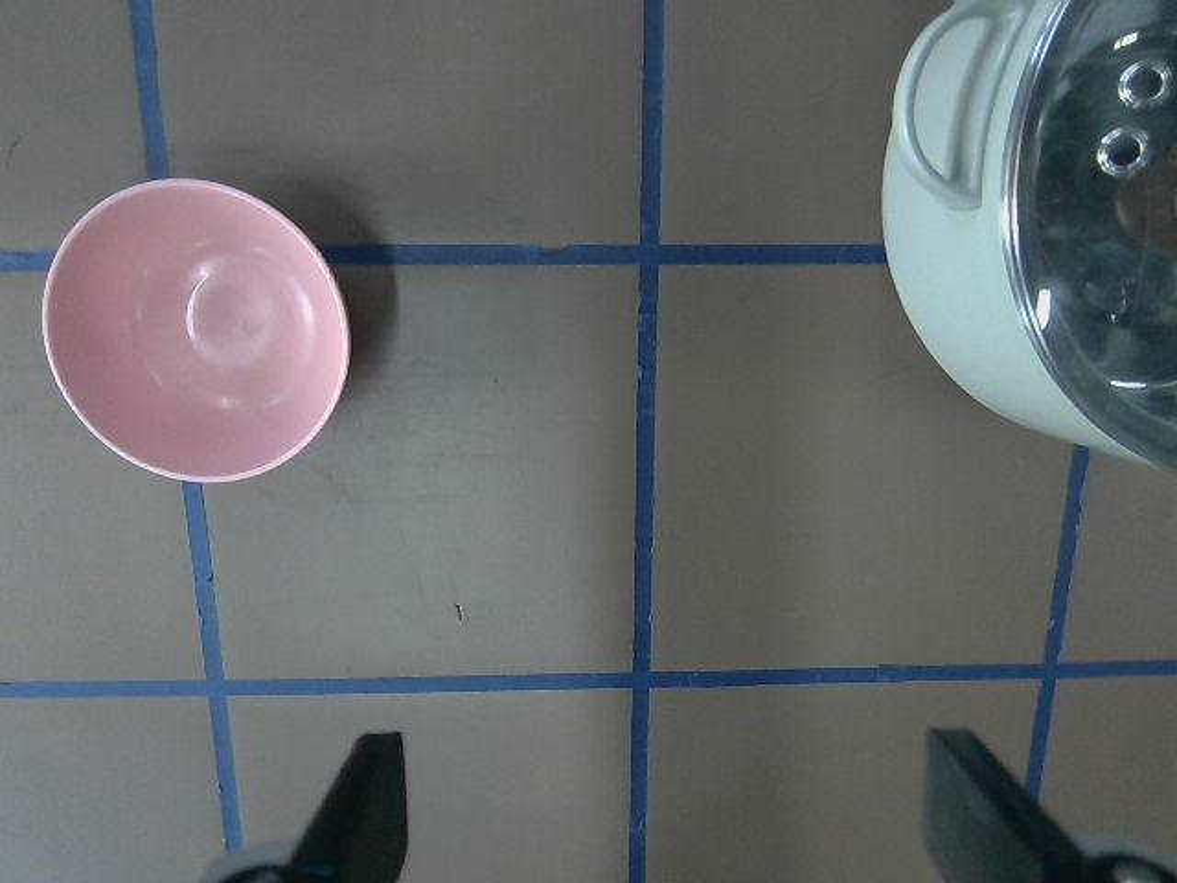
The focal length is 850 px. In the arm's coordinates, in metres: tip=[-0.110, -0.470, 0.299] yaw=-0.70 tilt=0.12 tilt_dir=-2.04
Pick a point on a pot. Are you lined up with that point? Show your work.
Pot: pixel (1032, 166)
Going straight down, the gripper lands at: (600, 426)
Offset right in the picture ≈ 0.152 m
Offset up in the picture ≈ 0.119 m
Picture right, in the arm's axes = (cos(yaw), sin(yaw)) = (cos(-0.70), sin(-0.70)) = (0.765, -0.644)
Picture up, in the arm's axes = (-sin(yaw), cos(yaw)) = (0.644, 0.765)
Move = offset right × picture right + offset up × picture up = 0.152 × (0.765, -0.644) + 0.119 × (0.644, 0.765) = (0.193, -0.007) m
Target = tip + move = (-0.110, -0.470) + (0.193, -0.007) = (0.083, -0.477) m
Distance to move = √(0.193² + (-0.007)²) = 0.193 m
Lined up (within 0.02 m)? 0.193 ≥ 0.02, so no
